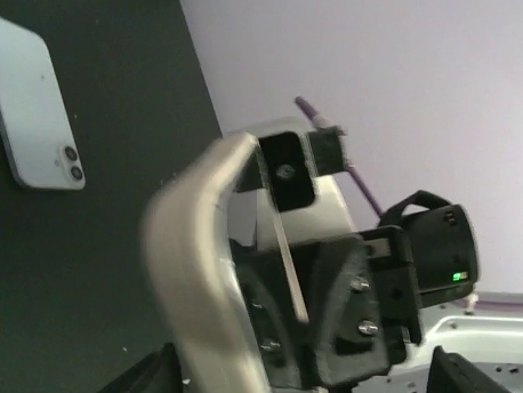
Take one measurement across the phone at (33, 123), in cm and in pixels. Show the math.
True size ≈ 14.7 cm
Edge pixels: (3, 19), (52, 189)
Size in the image = √((52 - 3)² + (189 - 19)²) = 177 px
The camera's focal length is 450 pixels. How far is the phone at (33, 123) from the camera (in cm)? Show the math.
Distance from the camera = focal length · true size / size in the image = 450 · 14.7 / 177 = 37.4 cm
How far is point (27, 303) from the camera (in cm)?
31.4
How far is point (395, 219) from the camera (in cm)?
32.1
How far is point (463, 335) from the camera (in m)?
0.35
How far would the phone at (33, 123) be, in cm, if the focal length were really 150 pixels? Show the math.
Distance from the camera = focal length · true size / size in the image = 150 · 14.7 / 177 = 12.5 cm
